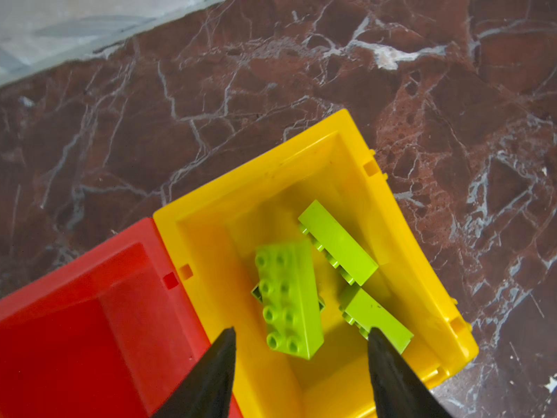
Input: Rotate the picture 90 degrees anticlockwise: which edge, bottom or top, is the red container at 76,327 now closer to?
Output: bottom
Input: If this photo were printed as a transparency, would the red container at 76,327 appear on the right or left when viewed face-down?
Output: right
